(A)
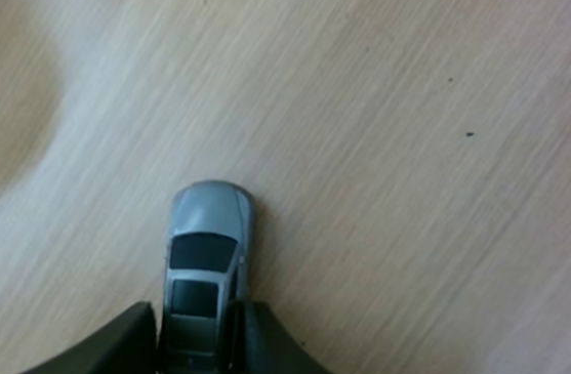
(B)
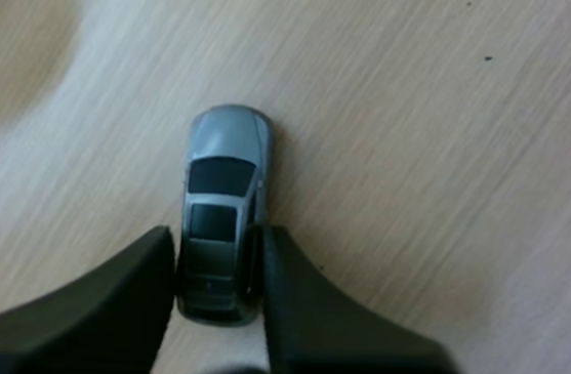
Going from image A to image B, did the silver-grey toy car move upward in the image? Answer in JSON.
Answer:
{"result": "yes"}
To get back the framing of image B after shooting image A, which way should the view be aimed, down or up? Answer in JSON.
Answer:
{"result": "down"}
